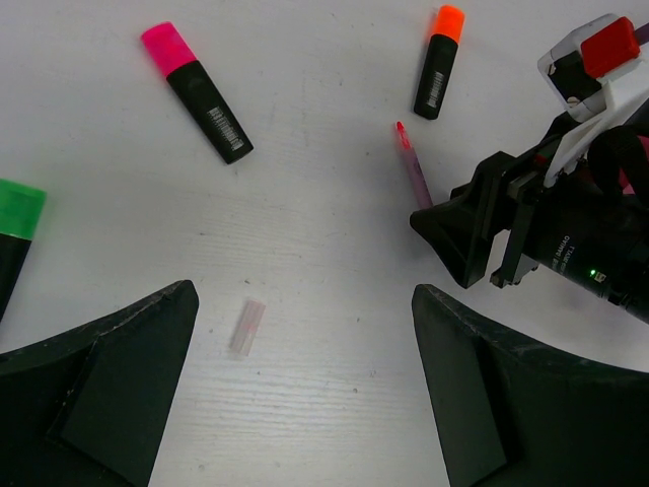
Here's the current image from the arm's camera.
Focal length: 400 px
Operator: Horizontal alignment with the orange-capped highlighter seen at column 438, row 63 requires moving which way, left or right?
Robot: right
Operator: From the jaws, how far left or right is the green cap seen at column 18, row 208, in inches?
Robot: Around 6.9 in left.
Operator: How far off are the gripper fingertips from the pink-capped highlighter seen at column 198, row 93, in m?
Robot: My estimate: 0.195 m.
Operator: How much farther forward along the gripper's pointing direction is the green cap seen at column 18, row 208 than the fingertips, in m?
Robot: That'd be 0.085 m.
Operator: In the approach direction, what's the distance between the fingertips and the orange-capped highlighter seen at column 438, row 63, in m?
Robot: 0.267 m.
